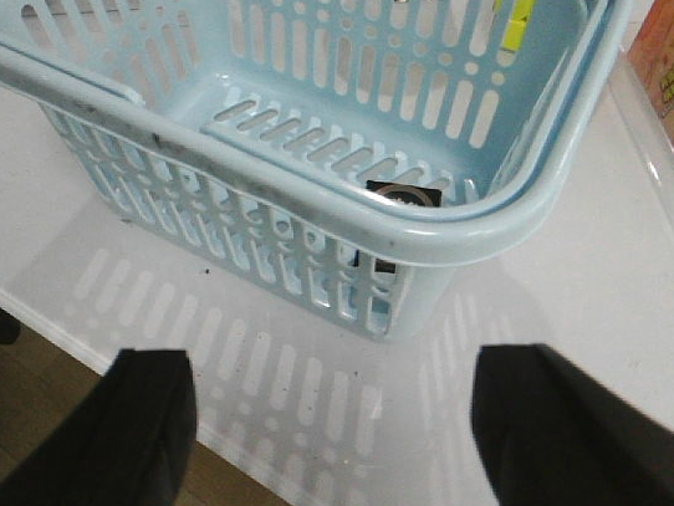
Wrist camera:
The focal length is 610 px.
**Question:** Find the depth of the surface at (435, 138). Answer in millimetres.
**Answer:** about 469 millimetres

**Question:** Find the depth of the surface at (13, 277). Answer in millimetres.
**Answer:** about 423 millimetres

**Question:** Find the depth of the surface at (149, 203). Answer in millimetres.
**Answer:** about 385 millimetres

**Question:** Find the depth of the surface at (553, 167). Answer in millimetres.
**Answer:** about 246 millimetres

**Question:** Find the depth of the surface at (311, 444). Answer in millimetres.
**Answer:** about 372 millimetres

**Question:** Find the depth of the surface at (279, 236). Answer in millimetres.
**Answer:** about 324 millimetres

